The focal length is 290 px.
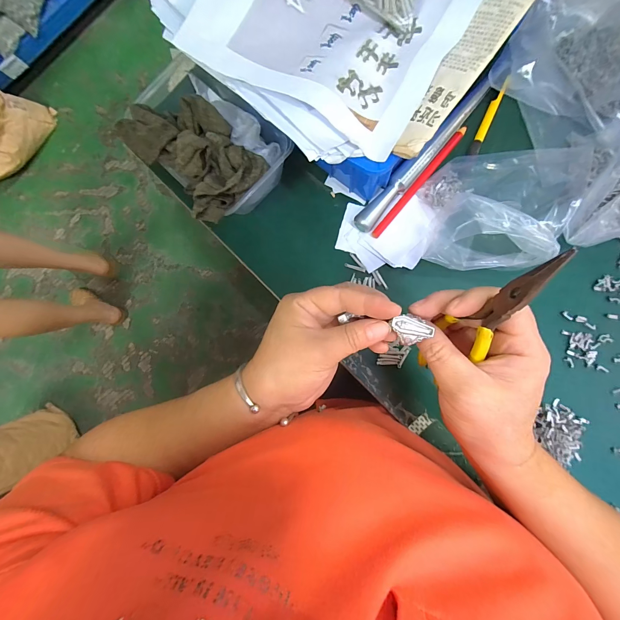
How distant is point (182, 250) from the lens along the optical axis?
113.1 cm

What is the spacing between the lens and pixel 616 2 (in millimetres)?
293

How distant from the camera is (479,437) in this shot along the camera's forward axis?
0.606ft

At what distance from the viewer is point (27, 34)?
3.516 ft

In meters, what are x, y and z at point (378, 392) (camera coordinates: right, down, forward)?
(0.073, 0.089, 0.318)

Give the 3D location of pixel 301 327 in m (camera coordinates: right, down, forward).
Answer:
(-0.006, 0.012, 0.201)

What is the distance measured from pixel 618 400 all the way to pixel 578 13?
0.404 m

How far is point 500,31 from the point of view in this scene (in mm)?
239

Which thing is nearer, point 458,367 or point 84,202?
point 458,367

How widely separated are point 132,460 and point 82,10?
1704mm

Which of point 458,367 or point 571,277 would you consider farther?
point 571,277

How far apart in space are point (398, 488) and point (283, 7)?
0.391 metres

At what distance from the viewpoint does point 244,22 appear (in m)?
0.252

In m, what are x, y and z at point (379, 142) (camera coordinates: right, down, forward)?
(0.058, -0.139, 0.244)

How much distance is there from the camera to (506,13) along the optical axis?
0.783 ft

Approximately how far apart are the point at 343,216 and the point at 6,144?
151.0 cm

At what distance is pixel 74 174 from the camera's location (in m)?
1.190

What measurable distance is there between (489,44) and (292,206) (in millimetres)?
218

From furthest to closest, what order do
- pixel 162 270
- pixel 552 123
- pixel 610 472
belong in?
pixel 162 270, pixel 552 123, pixel 610 472

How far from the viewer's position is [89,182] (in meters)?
1.183

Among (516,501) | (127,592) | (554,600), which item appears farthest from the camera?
(516,501)

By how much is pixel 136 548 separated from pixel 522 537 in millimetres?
221

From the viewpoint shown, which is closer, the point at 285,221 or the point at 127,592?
the point at 127,592
